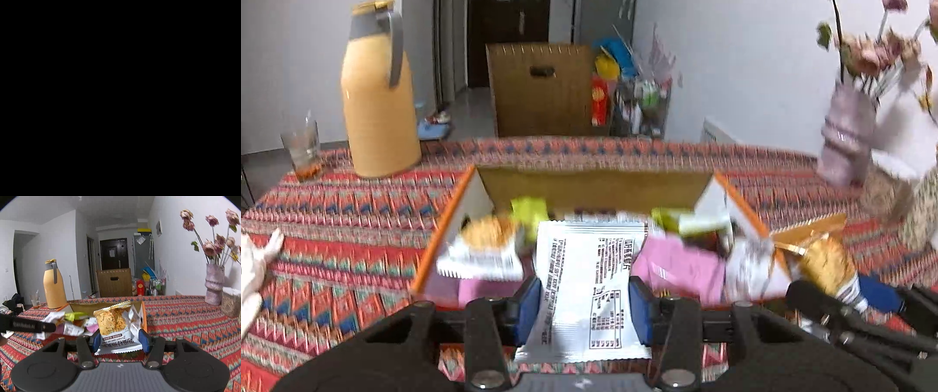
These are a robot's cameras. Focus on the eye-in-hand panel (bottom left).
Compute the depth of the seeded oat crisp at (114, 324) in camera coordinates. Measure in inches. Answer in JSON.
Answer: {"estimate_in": 5.2}
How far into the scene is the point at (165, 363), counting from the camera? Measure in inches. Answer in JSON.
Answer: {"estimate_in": 8.4}
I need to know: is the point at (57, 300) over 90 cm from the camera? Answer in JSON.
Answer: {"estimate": false}
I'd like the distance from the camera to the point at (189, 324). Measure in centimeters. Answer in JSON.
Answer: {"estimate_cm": 35.5}
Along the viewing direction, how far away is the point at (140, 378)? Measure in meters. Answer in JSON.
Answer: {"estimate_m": 0.045}
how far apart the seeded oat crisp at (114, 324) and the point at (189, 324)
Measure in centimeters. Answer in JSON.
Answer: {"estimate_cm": 34.7}
